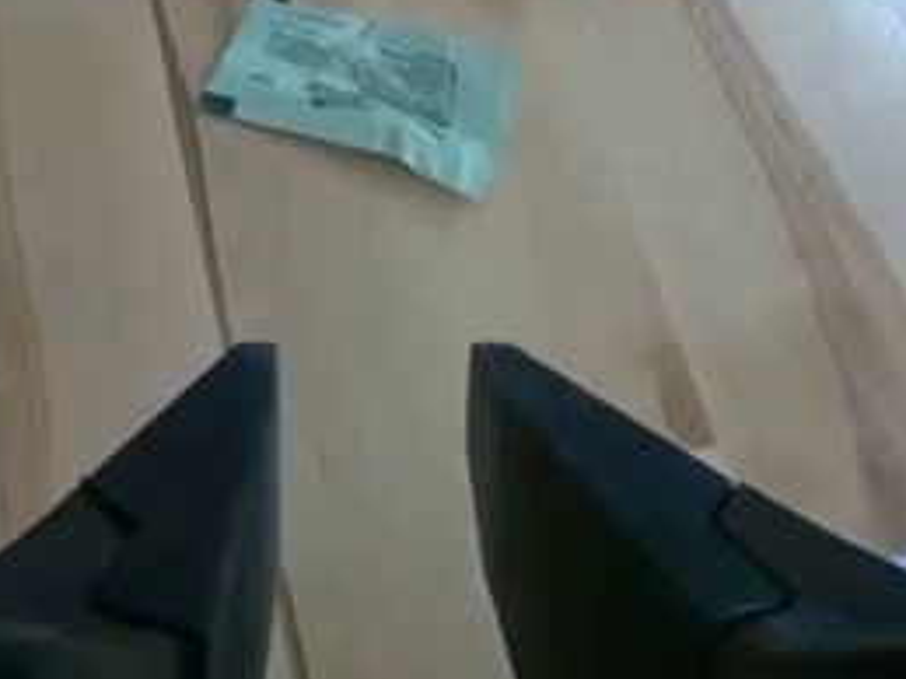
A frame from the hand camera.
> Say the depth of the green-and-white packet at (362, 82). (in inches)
9.1
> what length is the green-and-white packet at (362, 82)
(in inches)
2.3
